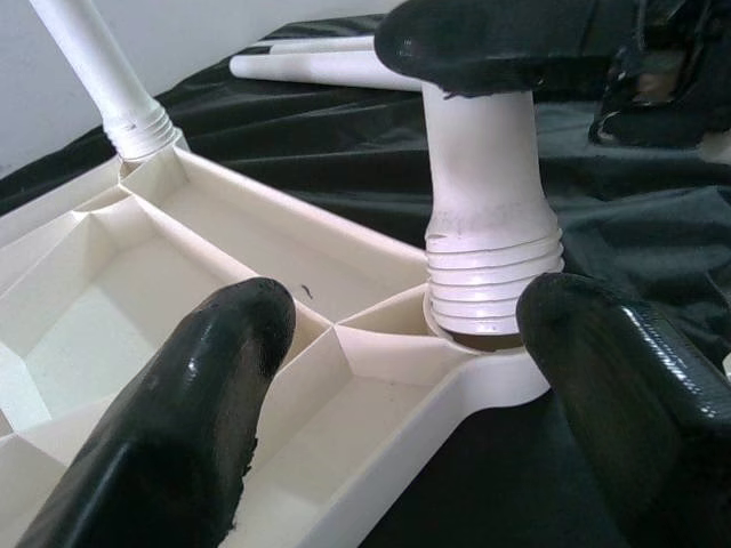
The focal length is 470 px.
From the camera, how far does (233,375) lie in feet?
0.226

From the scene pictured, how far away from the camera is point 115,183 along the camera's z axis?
0.297m

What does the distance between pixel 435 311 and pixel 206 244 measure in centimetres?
12.5

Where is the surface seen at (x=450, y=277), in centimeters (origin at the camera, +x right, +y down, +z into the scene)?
(2.6, 0.1, 14.5)

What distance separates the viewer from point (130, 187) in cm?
28.8

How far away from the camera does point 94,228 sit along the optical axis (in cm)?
26.5

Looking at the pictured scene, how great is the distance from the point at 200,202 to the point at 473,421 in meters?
0.217

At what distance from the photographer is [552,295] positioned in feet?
0.289

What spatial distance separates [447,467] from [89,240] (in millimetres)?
234

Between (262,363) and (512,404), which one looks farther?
(512,404)

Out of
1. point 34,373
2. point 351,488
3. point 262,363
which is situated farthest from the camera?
point 34,373

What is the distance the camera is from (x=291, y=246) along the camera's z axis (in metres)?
0.231

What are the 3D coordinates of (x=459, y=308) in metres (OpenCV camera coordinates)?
(0.029, 0.010, 0.144)

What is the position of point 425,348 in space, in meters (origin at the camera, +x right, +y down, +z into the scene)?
(0.018, 0.023, 0.144)

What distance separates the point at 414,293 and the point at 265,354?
0.292 feet

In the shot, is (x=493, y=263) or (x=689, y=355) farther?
(x=493, y=263)

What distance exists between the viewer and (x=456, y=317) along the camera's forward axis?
0.478ft

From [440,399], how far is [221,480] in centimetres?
8.2

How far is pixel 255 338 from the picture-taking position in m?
0.080

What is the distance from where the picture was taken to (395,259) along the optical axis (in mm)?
177

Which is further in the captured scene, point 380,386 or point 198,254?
point 198,254

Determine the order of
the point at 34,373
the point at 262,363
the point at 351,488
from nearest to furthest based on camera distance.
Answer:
1. the point at 262,363
2. the point at 351,488
3. the point at 34,373

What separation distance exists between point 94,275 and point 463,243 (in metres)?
0.218
